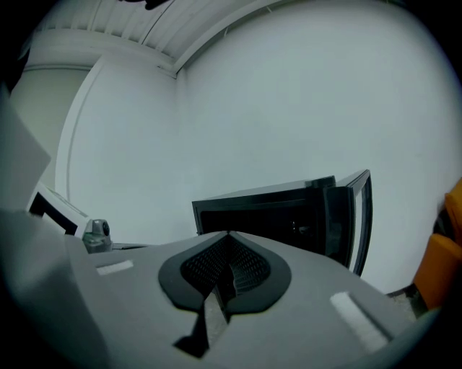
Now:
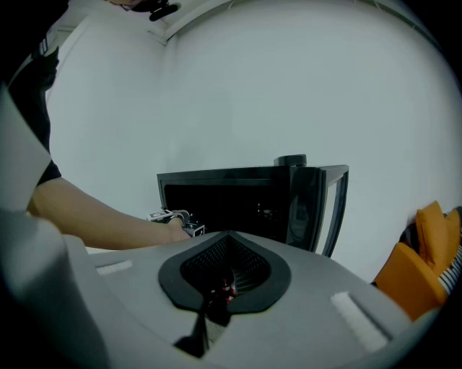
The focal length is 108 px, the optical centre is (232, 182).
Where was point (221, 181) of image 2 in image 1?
[258, 205]
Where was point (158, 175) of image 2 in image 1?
[193, 202]
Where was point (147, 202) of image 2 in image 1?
[175, 226]
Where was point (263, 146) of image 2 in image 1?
[285, 165]
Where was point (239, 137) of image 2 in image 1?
[260, 158]
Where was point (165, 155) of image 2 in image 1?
[190, 180]
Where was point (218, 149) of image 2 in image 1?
[241, 172]
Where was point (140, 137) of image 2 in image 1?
[166, 165]
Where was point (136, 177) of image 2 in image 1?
[164, 202]
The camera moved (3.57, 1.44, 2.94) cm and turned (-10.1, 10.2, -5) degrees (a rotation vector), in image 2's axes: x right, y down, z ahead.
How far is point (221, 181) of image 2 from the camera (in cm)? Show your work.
Match in image 1: (258, 205)
Lens distortion: small
Corrected for the turn = (258, 205) rotated by (10.1, -10.2, 5) degrees = (237, 187)
Parallax in x = 237 - 221 = 16 px
Pixels from centre = 237 - 232 = 5 px
Depth = (focal length · move right - pixels from centre · move ahead) / parallax = (108 · 3.57 - 5 · 2.94) / 16 = (385.56 - 14.7) / 16 = 370.86 / 16 = 23.2 cm
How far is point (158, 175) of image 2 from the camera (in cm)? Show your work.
Match in image 1: (193, 202)
Lens distortion: too large to triangulate
Depth ≈ 30.6 cm
